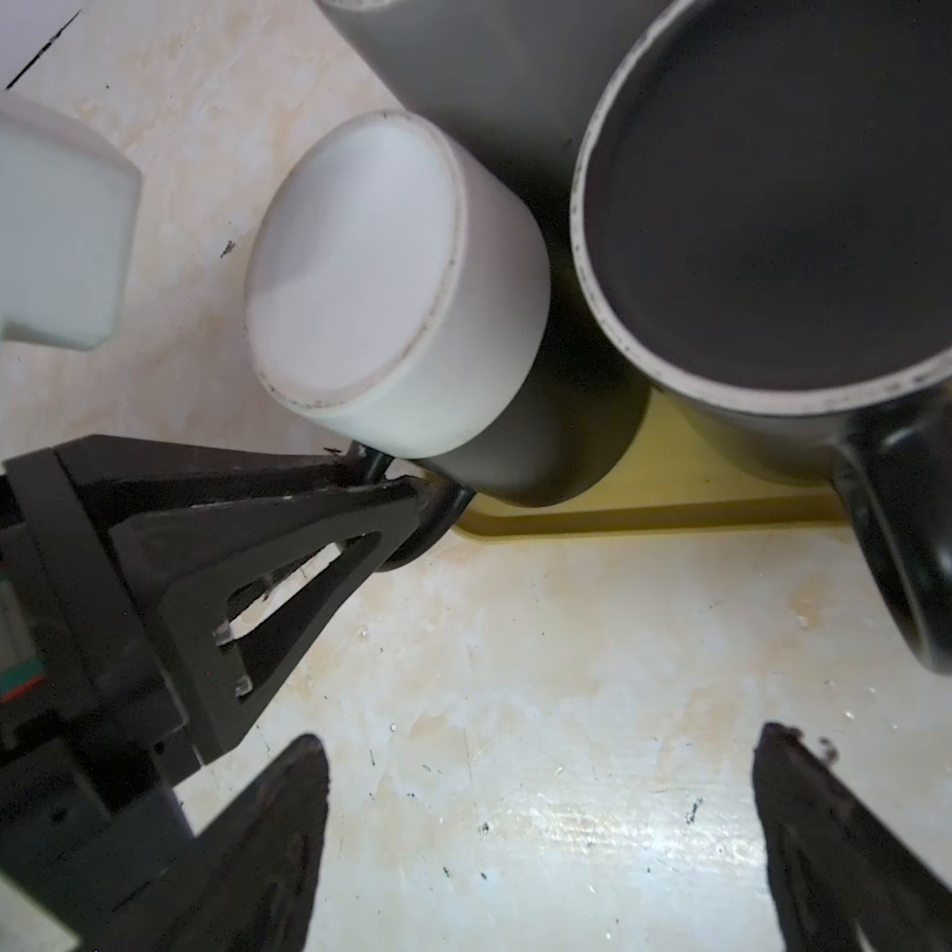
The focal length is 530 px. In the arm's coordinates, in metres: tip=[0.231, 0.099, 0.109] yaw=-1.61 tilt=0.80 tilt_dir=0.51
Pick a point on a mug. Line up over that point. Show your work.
Mug: pixel (853, 173)
Spot straight below the gripper: (671, 663)
Error right in the picture ~ 0.058 m
Error up in the picture ~ 0.086 m
Picture right, in the arm's axes = (cos(yaw), sin(yaw)) = (cos(-1.61), sin(-1.61)) = (-0.039, -0.999)
Picture up, in the arm's axes = (-sin(yaw), cos(yaw)) = (0.999, -0.039)
Move = error right * picture right + error up * picture up = 0.058 * (-0.039, -0.999) + 0.086 * (0.999, -0.039) = (0.084, -0.061) m
New position = tip + move = (0.231, 0.099) + (0.084, -0.061) = (0.315, 0.038) m
Length of the move = sqrt(0.084**2 + (-0.061)**2) = 0.104 m
Lined up before moving (within 0.02 m)? 0.104 >= 0.02, so no
